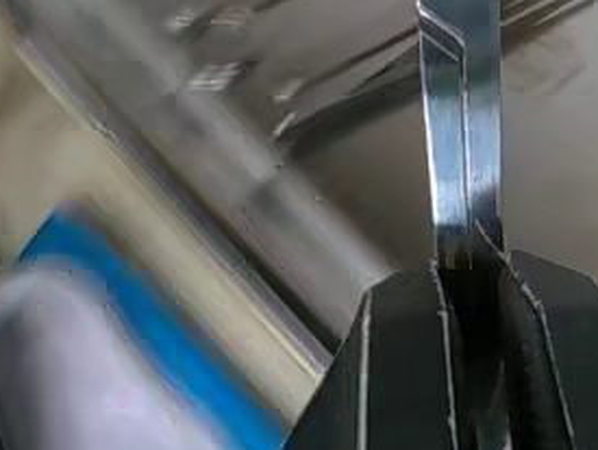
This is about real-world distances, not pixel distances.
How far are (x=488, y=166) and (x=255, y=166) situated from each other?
0.470ft

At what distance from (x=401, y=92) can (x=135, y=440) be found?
114 millimetres

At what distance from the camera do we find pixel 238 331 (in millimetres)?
215

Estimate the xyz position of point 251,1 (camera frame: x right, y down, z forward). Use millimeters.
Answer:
(-14, -66, 255)

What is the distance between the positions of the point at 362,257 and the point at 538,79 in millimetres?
73

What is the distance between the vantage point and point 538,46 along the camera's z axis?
0.240 m

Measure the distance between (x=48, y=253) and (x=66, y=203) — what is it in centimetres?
1.5

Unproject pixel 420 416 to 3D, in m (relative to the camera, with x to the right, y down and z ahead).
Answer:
(0.009, 0.015, 0.065)

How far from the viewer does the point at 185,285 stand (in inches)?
8.74

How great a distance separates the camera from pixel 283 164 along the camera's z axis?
0.762 ft

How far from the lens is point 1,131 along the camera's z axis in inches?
9.77

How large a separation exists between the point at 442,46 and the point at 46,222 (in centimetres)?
16.4

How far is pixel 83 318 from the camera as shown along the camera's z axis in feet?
0.733

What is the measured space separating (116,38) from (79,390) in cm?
10.1

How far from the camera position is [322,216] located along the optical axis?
22.4cm

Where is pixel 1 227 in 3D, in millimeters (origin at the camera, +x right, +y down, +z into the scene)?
(-79, 1, 238)

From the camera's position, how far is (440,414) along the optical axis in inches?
2.57

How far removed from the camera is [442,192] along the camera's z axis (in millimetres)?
95
